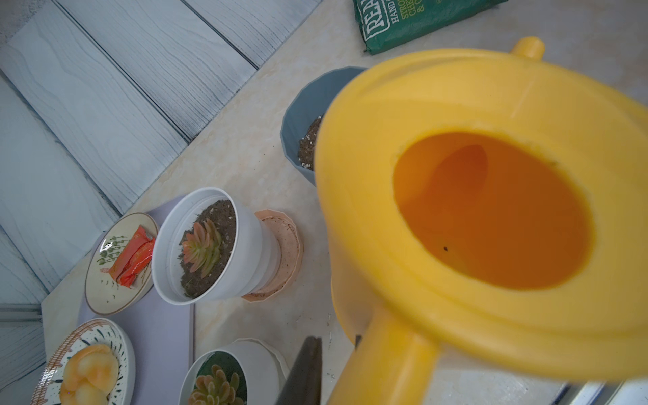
From the lens, the point at 95,344 is about 15.2 inches away.
From the lens, the point at 99,110 is about 16.8 inches away.
From the lens, the point at 332,17 is about 20.4 inches away.
From the lens, the point at 382,22 is about 16.3 inches away.
From the lens, the point at 115,290 is about 16.7 inches away.
From the lens, the point at 207,66 is about 19.3 inches away.
The camera is separated from the point at 172,97 by 19.0 inches.
